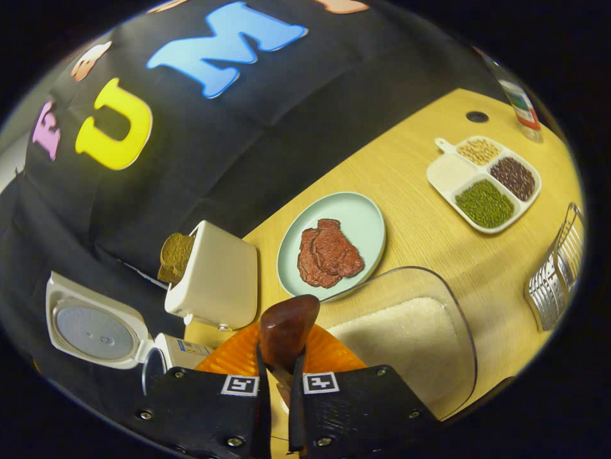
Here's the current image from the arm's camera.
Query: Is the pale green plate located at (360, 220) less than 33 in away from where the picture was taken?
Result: Yes
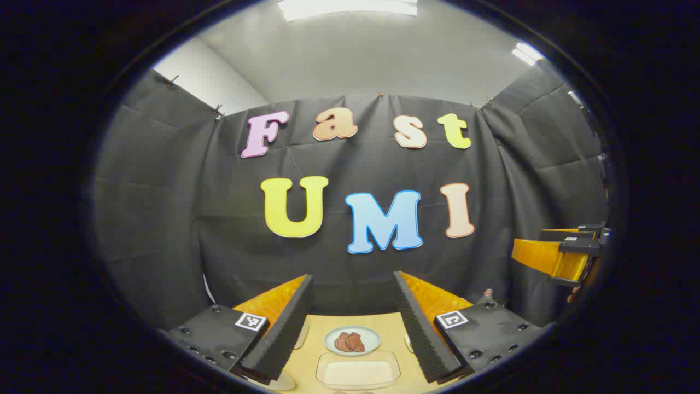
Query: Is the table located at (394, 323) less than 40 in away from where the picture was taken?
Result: Yes
